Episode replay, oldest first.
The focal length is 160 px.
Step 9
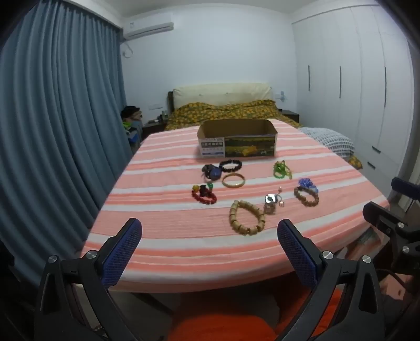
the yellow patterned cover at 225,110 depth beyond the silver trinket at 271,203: 199.9 centimeters
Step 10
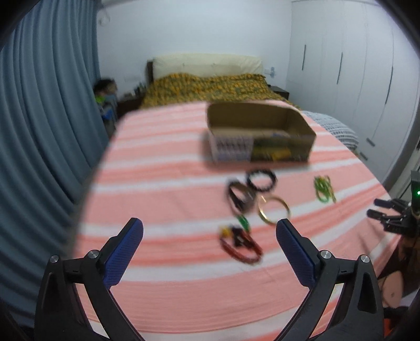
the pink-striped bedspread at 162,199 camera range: 32.1 centimeters
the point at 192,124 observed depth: 56.7 centimeters
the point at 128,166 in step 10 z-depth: 39.6 centimeters
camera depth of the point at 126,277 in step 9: 22.6 centimeters
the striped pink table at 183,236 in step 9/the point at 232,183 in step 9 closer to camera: the striped pink table at 183,236 in step 9
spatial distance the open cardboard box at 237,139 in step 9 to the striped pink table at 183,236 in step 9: 37.2 centimeters
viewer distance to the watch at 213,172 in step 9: 46.4 centimeters
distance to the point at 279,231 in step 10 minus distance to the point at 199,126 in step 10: -44.7 centimeters
